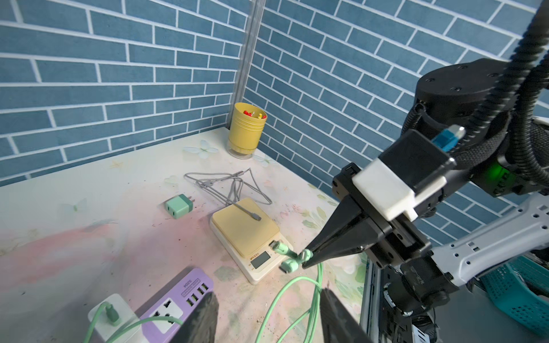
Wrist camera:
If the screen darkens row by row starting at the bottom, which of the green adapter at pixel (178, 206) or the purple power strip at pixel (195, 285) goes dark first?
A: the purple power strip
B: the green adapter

A

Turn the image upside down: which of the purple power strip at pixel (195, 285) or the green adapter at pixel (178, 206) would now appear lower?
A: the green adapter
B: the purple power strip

A

